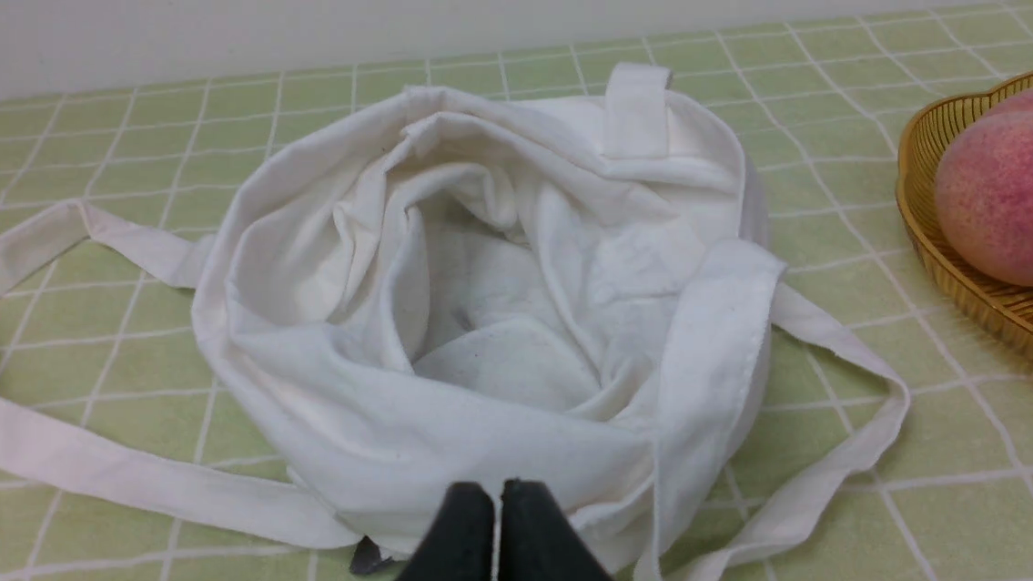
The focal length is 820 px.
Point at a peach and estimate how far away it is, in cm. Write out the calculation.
Location: (998, 162)
Edges: (996, 115), (996, 278)
Size in the image = 278 − 115 = 163 px
Physical size ≈ 6.3 cm
Depth = focal length × physical size / size in the image = 820 × 6.3 / 163 = 31.7 cm
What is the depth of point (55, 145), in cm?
50.0
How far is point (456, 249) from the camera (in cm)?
35.8
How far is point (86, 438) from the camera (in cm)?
30.9
